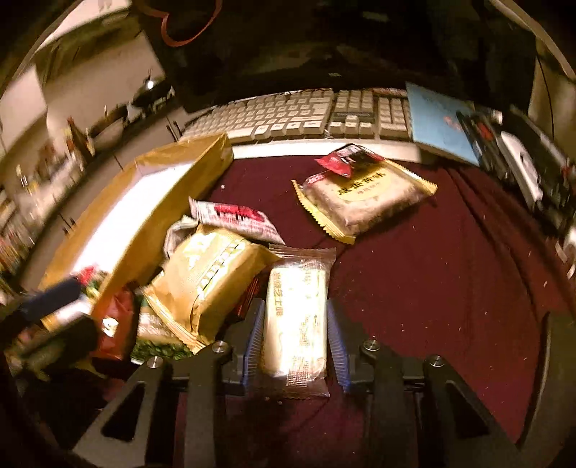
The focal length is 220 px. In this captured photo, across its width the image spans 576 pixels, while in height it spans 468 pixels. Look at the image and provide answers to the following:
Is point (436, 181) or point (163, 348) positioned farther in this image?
point (436, 181)

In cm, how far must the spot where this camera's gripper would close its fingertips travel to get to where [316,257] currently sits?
3.5

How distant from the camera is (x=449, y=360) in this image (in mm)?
90

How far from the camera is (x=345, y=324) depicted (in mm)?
96

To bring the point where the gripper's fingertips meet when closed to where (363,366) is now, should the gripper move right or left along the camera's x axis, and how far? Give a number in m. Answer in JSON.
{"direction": "right", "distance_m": 0.025}

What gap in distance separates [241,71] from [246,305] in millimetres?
411

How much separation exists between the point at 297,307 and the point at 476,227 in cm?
15.7

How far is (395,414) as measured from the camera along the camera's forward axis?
0.05 m

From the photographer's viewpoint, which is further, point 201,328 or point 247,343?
point 201,328

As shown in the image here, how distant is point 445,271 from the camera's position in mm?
124

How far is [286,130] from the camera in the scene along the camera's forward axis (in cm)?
26.3

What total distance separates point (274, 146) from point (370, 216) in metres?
0.19

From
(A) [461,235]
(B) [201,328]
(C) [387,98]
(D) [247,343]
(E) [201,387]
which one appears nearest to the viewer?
(E) [201,387]

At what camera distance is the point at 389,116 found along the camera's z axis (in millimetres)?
233

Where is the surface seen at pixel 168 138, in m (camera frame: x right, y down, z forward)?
(-0.695, -0.610, 0.979)

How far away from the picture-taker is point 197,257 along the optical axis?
12.5 centimetres

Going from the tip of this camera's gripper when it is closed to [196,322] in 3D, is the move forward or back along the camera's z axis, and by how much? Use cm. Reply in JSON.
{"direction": "back", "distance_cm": 2.5}

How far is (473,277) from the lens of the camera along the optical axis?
11.5cm

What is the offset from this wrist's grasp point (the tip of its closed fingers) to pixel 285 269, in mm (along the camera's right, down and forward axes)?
(-6, -23, 7)

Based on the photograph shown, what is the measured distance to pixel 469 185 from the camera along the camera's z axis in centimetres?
16.1

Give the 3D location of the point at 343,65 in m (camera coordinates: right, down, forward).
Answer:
(0.080, -0.291, 0.259)

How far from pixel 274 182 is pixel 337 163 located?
3.15 inches

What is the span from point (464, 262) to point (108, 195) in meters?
0.48

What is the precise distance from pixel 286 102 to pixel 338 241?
278mm

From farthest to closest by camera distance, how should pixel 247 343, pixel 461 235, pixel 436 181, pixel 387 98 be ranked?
pixel 387 98 > pixel 436 181 > pixel 461 235 > pixel 247 343

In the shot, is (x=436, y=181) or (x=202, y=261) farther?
(x=436, y=181)

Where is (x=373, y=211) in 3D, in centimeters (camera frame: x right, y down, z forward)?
(5.6, -2.6, 14.8)
